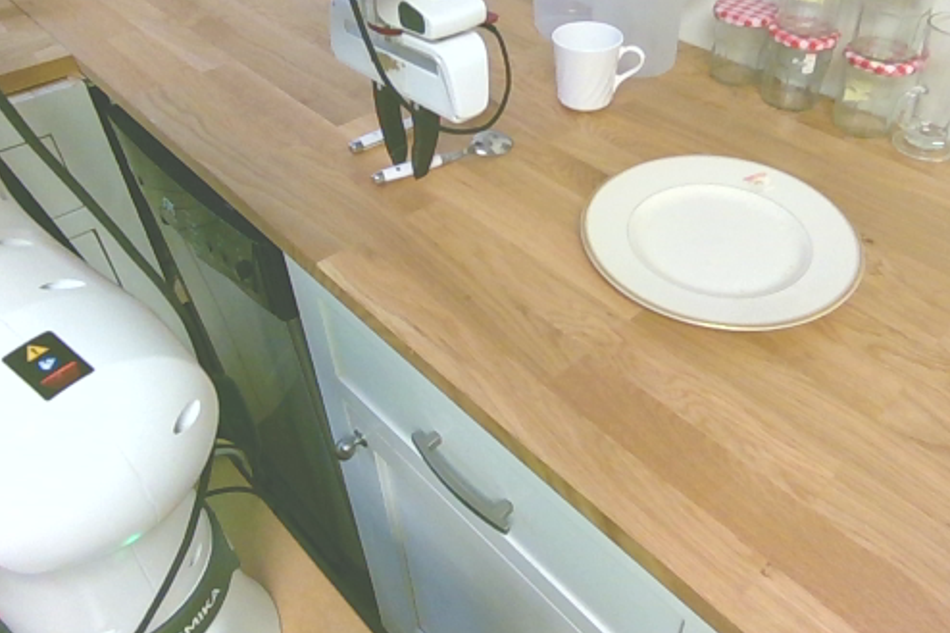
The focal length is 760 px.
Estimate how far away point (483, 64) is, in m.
0.673
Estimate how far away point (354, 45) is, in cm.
74.6
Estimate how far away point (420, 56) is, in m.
0.683
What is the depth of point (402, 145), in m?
0.810
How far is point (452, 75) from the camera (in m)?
0.653
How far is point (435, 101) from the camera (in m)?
0.691
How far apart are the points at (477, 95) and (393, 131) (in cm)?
14.9
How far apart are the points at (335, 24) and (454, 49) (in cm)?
17.5
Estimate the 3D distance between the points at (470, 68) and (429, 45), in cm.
4.0
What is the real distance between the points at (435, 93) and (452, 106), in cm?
2.5
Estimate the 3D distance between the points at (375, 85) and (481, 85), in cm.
14.2
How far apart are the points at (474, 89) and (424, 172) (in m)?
0.133
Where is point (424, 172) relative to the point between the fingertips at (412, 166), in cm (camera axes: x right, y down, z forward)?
1.7, 0.9, -3.0
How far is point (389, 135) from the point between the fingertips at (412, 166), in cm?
4.0
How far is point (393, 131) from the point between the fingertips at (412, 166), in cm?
4.1
